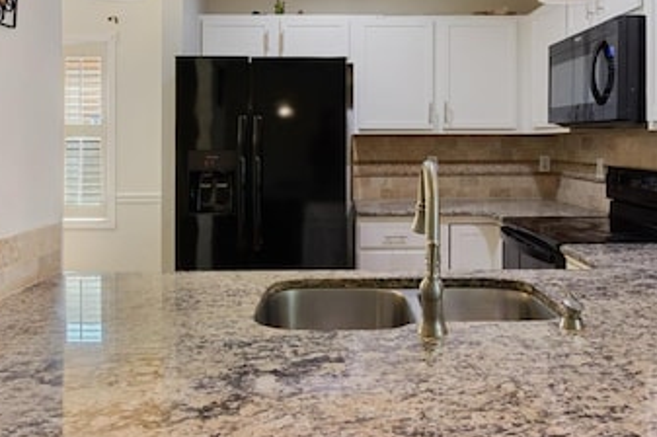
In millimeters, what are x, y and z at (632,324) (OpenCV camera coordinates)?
(623, 217, 1371)

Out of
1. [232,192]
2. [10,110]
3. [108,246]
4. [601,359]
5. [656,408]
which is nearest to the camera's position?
[656,408]

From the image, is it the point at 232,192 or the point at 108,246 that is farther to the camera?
the point at 108,246

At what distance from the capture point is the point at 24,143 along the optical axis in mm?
1824

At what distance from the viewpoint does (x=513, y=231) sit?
133 inches

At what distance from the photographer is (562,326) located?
4.38 feet

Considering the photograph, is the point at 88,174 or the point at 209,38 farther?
the point at 88,174

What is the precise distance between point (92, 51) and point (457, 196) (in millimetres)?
2992

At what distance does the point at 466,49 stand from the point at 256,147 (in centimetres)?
157

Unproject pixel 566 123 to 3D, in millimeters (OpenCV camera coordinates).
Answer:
(1190, -473, 3335)

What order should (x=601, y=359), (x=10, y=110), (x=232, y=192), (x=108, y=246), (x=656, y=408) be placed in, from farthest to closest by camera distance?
(x=108, y=246) → (x=232, y=192) → (x=10, y=110) → (x=601, y=359) → (x=656, y=408)

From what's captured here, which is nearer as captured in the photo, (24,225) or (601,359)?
(601,359)

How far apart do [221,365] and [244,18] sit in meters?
3.49

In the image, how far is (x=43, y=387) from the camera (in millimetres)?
1041

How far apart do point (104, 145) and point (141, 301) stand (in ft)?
12.9

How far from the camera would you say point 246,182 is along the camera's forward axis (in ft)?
12.2

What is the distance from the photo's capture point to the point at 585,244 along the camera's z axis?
8.41 ft

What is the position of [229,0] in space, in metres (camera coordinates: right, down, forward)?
(-0.69, -1.51, 4.67)

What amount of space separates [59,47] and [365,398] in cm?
161

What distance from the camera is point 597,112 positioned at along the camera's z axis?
114 inches

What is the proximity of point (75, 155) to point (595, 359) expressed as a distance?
15.9 ft

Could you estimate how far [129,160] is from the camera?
208 inches

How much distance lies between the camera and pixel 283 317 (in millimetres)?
1847
